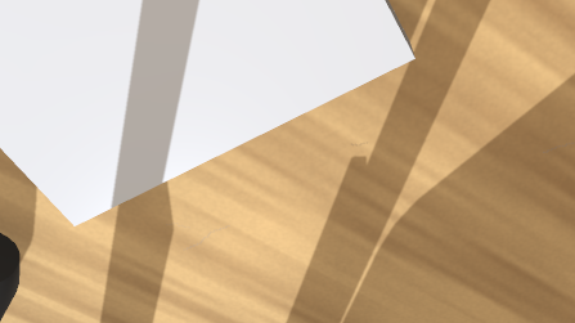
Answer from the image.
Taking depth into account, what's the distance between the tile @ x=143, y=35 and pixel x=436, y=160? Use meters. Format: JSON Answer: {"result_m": 0.047}
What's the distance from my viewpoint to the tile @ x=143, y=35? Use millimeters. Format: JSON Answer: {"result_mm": 86}
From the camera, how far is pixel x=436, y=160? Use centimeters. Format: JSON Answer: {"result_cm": 10.1}
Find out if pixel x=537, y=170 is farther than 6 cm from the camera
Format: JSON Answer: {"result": true}
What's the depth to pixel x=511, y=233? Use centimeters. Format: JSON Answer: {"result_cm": 10.9}
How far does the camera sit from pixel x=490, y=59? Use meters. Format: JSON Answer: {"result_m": 0.092}
